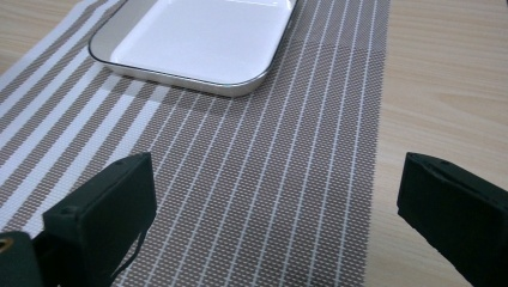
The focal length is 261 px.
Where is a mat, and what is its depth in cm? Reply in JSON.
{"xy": [264, 198], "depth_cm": 14.9}
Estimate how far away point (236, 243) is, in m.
0.14
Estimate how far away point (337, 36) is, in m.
0.22
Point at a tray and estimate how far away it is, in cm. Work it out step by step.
Position in the image: (198, 36)
Edge pixels: (89, 48), (276, 48)
Apparent span = 276 − 89 = 187 px
Actual span ≈ 14.8 cm
Depth = focal length × actual span ÷ apparent span = 261 × 14.8 ÷ 187 = 20.7 cm
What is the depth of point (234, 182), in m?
0.15
